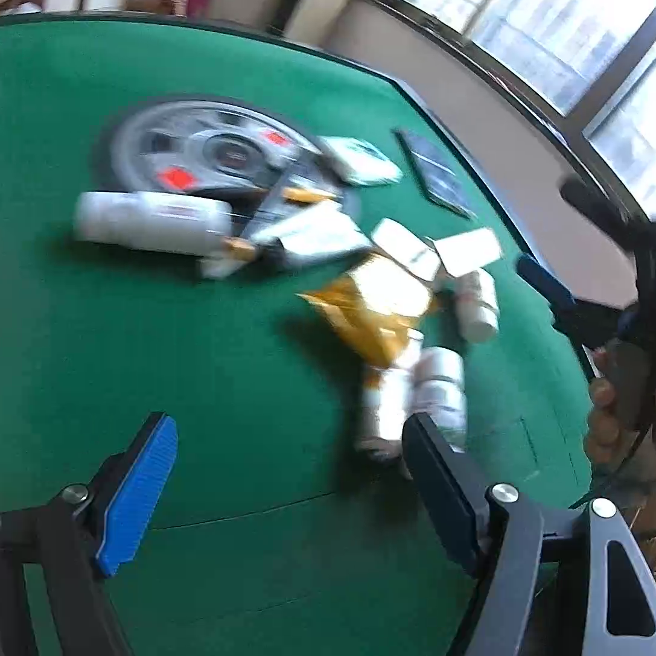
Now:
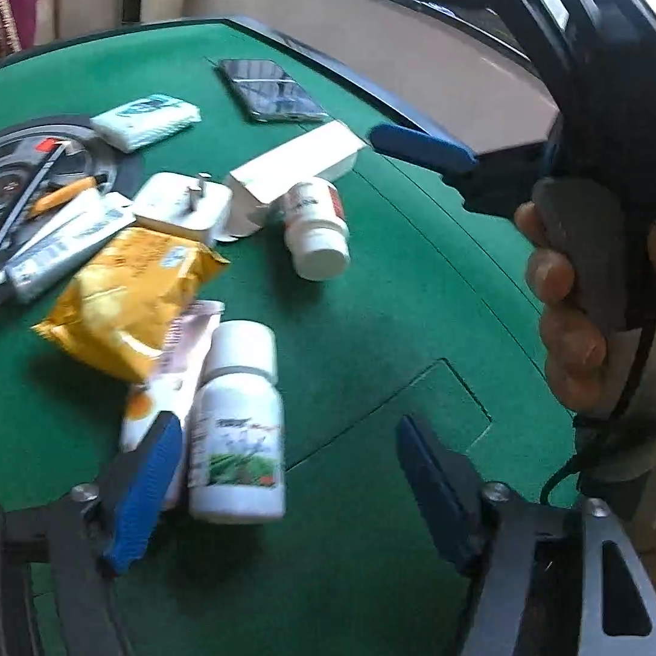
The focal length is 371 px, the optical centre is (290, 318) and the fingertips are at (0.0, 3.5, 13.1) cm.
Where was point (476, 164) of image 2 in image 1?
[574, 306]
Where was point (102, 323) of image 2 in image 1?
[372, 317]
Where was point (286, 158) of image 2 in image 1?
[464, 247]
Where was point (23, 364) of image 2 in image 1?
[275, 316]
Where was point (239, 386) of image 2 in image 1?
[450, 390]
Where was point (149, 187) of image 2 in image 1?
[384, 228]
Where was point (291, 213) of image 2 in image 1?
[466, 289]
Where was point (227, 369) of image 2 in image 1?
[443, 377]
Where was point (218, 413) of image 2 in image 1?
[440, 401]
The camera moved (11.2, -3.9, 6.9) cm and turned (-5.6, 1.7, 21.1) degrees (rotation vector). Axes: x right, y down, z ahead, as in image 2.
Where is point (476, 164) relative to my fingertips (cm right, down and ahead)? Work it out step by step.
Same point in image 1: (574, 306)
Lens distortion: too large to triangulate
Estimated depth ≈ 15.8 cm
Right of the camera ≈ 9.3 cm
Down from the camera ≈ -7.8 cm
Offset = (right, down, depth) - fingertips = (9.3, -7.8, 15.8) - (0.0, 3.5, 13.1) = (9.3, -11.3, 2.7) cm
If I closed now, would that point be between the fingertips? no
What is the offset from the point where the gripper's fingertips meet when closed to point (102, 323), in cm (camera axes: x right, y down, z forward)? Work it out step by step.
Same point in image 1: (372, 317)
Lens distortion: too large to triangulate
Estimated depth ≈ 13.9 cm
Right of the camera ≈ -7.8 cm
Down from the camera ≈ 0.2 cm
Offset = (right, down, depth) - fingertips = (-7.8, 0.2, 13.9) - (0.0, 3.5, 13.1) = (-7.8, -3.3, 0.8) cm
If I closed now, would that point be between the fingertips? no
